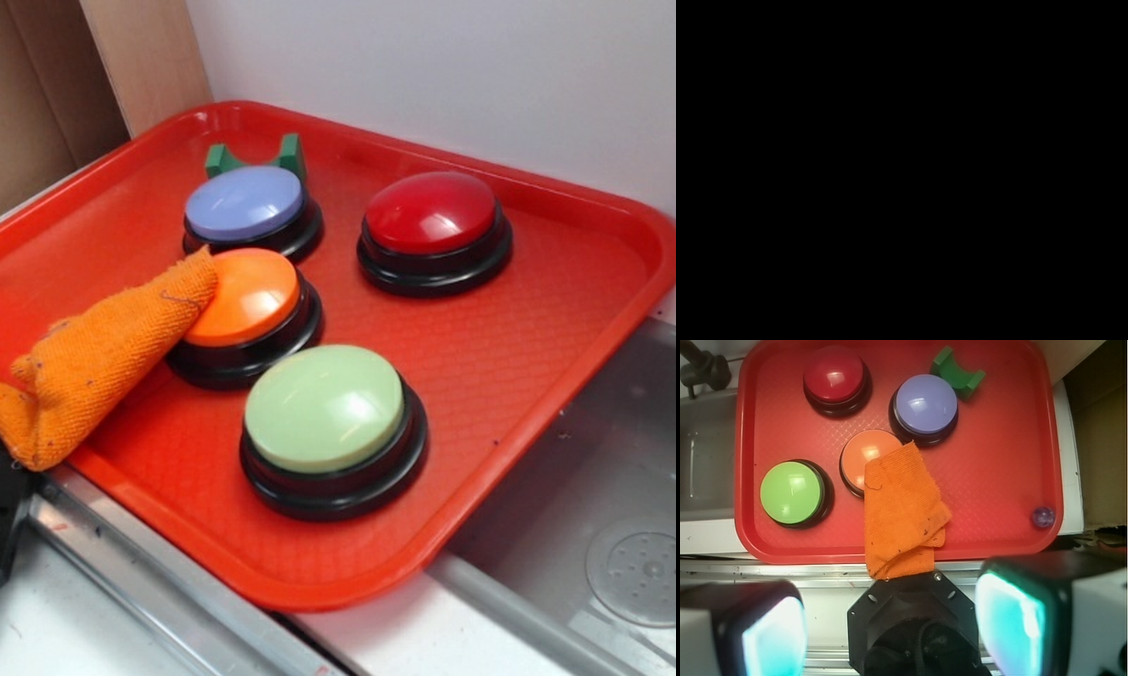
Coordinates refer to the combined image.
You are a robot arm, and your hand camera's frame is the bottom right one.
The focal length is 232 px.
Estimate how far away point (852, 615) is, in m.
0.26
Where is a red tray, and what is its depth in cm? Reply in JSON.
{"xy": [995, 481], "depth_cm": 29.3}
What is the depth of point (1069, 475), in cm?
30.0
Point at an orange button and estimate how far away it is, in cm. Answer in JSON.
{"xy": [863, 456], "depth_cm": 25.6}
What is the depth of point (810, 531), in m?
0.29
